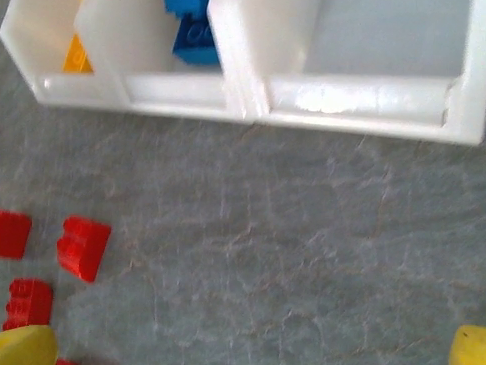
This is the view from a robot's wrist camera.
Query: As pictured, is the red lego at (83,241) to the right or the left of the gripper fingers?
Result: left
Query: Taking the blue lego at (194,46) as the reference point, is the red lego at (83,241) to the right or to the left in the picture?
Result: left
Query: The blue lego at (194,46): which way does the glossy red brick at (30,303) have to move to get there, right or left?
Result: right
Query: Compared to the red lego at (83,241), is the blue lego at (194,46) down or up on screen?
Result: up
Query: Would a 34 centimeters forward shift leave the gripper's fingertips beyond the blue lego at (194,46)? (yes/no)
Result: Yes
